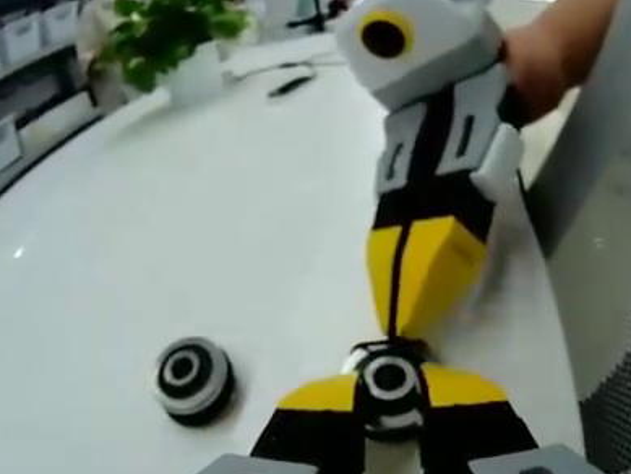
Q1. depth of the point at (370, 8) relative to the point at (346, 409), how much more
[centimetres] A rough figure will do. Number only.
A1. 5

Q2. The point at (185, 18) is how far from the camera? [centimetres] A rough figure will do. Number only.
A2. 58

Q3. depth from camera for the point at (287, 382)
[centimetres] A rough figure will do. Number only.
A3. 15

